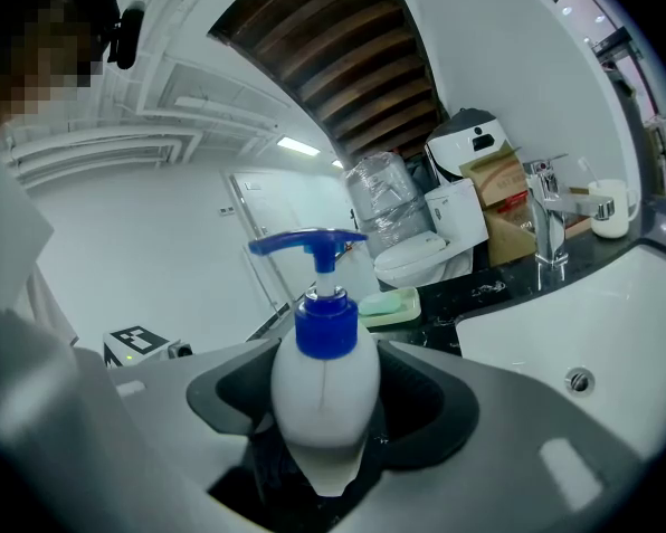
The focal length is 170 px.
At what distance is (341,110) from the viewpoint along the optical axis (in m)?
1.286

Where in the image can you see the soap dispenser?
[325,391]

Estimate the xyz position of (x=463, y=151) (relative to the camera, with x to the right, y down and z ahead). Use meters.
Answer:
(0.793, -0.688, 0.747)

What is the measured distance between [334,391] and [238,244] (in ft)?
6.835

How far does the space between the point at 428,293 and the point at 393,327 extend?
0.104 metres

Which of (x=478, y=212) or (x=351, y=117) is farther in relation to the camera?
(x=351, y=117)

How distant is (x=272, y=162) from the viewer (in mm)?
2595

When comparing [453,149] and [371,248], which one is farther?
[371,248]

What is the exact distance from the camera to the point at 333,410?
0.074m

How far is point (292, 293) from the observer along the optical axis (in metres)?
2.242

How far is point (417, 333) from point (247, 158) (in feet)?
9.796

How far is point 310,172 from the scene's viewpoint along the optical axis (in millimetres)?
3564

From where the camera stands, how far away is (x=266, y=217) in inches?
87.37

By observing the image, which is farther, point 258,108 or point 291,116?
point 291,116

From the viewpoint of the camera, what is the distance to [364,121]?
1393 mm

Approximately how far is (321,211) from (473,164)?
3067 millimetres

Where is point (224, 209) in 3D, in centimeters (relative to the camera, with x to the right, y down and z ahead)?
(-129.3, -66.6, 173.7)

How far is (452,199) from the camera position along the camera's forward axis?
2.244 ft
